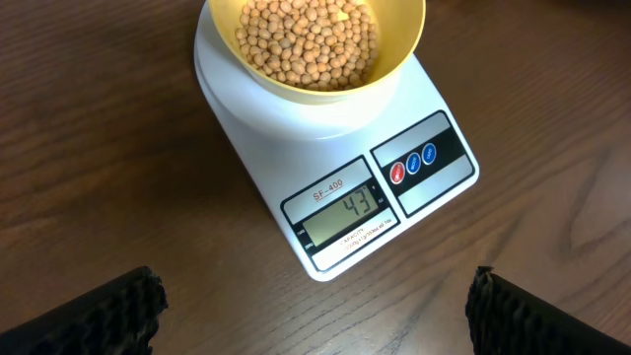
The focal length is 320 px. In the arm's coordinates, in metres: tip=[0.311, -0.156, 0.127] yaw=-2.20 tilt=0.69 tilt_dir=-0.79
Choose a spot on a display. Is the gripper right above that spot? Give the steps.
Display: pixel (340, 211)
Spot straight below the gripper: (290, 266)
Offset right in the image: about 0.032 m
Offset up in the image: about 0.038 m
Image right, in the arm's axes = (cos(yaw), sin(yaw)) = (cos(-2.20), sin(-2.20)) = (-0.589, -0.808)
Image up, in the arm's axes = (-sin(yaw), cos(yaw)) = (0.808, -0.589)
Move = offset right * image right + offset up * image up = 0.032 * (-0.589, -0.808) + 0.038 * (0.808, -0.589) = (0.012, -0.048) m
Goal = tip + move = (0.311, -0.156) + (0.012, -0.048) = (0.323, -0.204) m
Distance to move = sqrt(0.012^2 + (-0.048)^2) = 0.049 m
Lined up (within 0.02 m)? 0.049 >= 0.02, so no
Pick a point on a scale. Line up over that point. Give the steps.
Scale: pixel (251, 129)
Spot straight below the gripper: (290, 266)
Offset right in the image: about -0.030 m
Offset up in the image: about 0.091 m
Image right, in the arm's axes = (cos(yaw), sin(yaw)) = (cos(-2.20), sin(-2.20)) = (-0.589, -0.808)
Image up, in the arm's axes = (-sin(yaw), cos(yaw)) = (0.808, -0.589)
Move = offset right * image right + offset up * image up = -0.030 * (-0.589, -0.808) + 0.091 * (0.808, -0.589) = (0.091, -0.029) m
Goal = tip + move = (0.311, -0.156) + (0.091, -0.029) = (0.402, -0.185) m
Distance to move = sqrt(0.091^2 + (-0.029)^2) = 0.096 m
Lined up before the move (within 0.02 m)? 0.096 >= 0.02, so no
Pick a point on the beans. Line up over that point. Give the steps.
Beans: pixel (311, 40)
Spot straight below the gripper: (290, 266)
Offset right in the image: about 0.006 m
Offset up in the image: about 0.140 m
Image right, in the arm's axes = (cos(yaw), sin(yaw)) = (cos(-2.20), sin(-2.20)) = (-0.589, -0.808)
Image up, in the arm's axes = (-sin(yaw), cos(yaw)) = (0.808, -0.589)
Move = offset right * image right + offset up * image up = 0.006 * (-0.589, -0.808) + 0.140 * (0.808, -0.589) = (0.110, -0.087) m
Goal = tip + move = (0.311, -0.156) + (0.110, -0.087) = (0.421, -0.243) m
Distance to move = sqrt(0.110^2 + (-0.087)^2) = 0.140 m
Lined up before the move (within 0.02 m)? 0.140 >= 0.02, so no
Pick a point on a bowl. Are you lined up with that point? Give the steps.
Bowl: pixel (406, 47)
Spot straight below the gripper: (290, 266)
Offset right in the image: about 0.057 m
Offset up in the image: about 0.123 m
Image right, in the arm's axes = (cos(yaw), sin(yaw)) = (cos(-2.20), sin(-2.20)) = (-0.589, -0.808)
Image up, in the arm's axes = (-sin(yaw), cos(yaw)) = (0.808, -0.589)
Move = offset right * image right + offset up * image up = 0.057 * (-0.589, -0.808) + 0.123 * (0.808, -0.589) = (0.066, -0.119) m
Goal = tip + move = (0.311, -0.156) + (0.066, -0.119) = (0.377, -0.275) m
Distance to move = sqrt(0.066^2 + (-0.119)^2) = 0.136 m
Lined up (within 0.02 m)? 0.136 >= 0.02, so no
